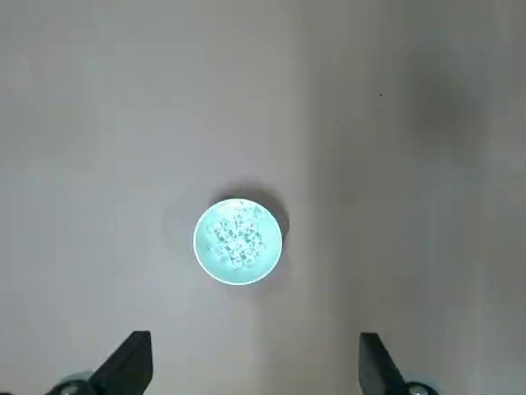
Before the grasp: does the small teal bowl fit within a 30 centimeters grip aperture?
Yes
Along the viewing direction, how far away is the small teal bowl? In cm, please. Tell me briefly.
Its depth is about 57.1 centimeters.
